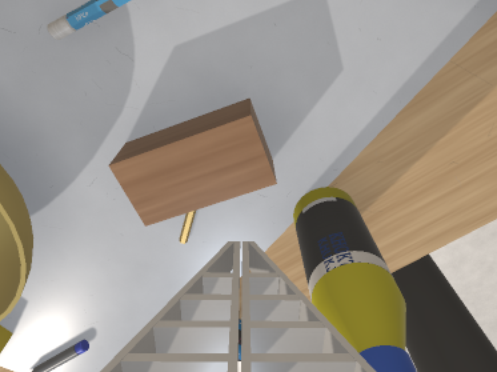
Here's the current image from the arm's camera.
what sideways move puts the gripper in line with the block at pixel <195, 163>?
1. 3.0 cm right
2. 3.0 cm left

2. 3.0 cm left

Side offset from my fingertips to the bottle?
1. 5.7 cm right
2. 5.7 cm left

1. 5.7 cm right

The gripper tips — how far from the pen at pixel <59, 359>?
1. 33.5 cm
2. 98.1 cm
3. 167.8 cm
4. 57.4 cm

1. 33.5 cm

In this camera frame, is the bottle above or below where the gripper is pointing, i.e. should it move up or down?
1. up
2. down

2. down

